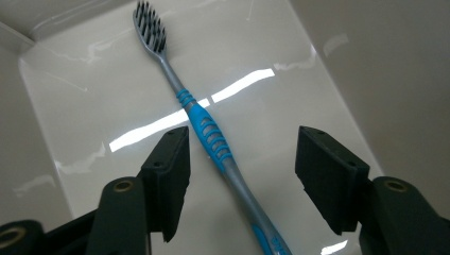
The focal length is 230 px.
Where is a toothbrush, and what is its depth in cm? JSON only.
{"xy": [151, 30], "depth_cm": 13.3}
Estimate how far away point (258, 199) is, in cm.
13.3
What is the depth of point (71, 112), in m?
0.144
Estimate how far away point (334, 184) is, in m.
0.074
